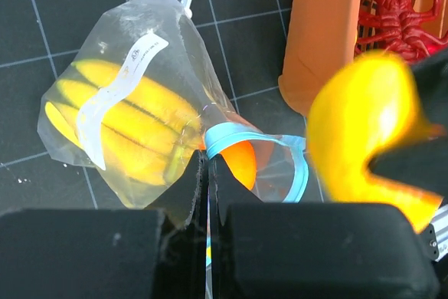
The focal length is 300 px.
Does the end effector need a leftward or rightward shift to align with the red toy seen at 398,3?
right
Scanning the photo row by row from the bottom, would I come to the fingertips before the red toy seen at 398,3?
yes
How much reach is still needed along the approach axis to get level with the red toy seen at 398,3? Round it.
roughly 31 cm
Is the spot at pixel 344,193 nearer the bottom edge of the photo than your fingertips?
yes
